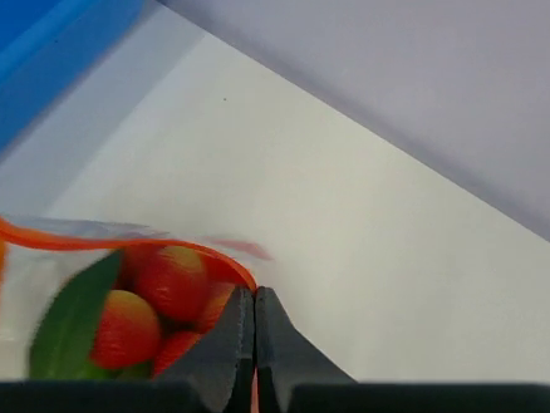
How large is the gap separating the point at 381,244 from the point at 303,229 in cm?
8.5

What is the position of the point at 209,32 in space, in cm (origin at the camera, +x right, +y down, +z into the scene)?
(-7.5, -19.9, 56.9)

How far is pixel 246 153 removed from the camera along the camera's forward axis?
503 millimetres

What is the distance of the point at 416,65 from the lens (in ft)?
1.62

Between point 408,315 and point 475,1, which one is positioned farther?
point 408,315

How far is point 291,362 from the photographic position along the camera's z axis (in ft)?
0.29

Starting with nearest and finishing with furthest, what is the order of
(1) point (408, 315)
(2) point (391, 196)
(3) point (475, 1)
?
1. (3) point (475, 1)
2. (1) point (408, 315)
3. (2) point (391, 196)

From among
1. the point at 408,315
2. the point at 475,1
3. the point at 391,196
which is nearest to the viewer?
the point at 475,1

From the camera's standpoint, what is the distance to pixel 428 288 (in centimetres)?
49.9

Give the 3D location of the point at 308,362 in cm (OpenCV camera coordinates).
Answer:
(0.6, 2.8, 8.8)

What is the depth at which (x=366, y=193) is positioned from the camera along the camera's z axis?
1.730 ft

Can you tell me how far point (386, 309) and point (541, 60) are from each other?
25.9cm

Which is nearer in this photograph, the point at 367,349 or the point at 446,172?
the point at 367,349

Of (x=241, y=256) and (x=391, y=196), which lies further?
(x=391, y=196)

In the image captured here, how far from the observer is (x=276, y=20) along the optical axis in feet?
1.72

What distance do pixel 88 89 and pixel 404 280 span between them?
365 millimetres

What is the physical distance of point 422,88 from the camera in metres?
0.51

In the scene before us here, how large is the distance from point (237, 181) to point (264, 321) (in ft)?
1.24

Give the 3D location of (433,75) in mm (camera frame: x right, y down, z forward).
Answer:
(155, -128, 493)

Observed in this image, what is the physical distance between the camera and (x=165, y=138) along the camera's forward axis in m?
0.48

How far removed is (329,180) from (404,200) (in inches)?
3.48

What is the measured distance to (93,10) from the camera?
1.313 feet

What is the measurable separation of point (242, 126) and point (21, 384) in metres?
0.49
